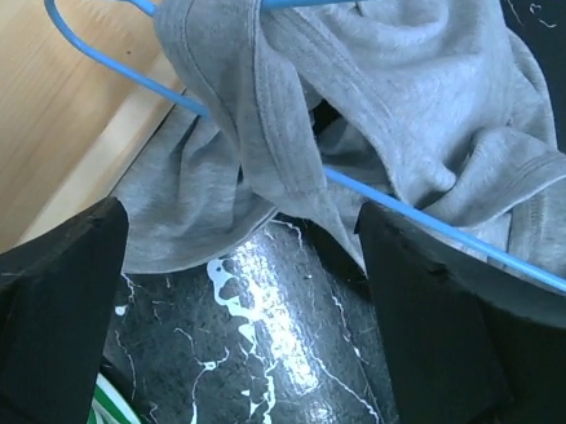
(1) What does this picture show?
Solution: A gripper's two dark fingers reach over a shiny black surface with white veins, where a crumpled grey cloth lies with a thin blue cord or rod beside a light wooden object.
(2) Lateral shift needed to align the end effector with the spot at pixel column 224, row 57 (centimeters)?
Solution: left 0.6
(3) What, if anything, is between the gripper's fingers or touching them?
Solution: Possibly grey cloth, near the right finger
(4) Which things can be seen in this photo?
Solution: Grey cloth, blue cord or rod, light wooden object, black marbled surface, green and white object, dark gripper fingers
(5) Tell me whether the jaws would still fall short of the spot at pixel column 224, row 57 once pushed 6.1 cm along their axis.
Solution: nope
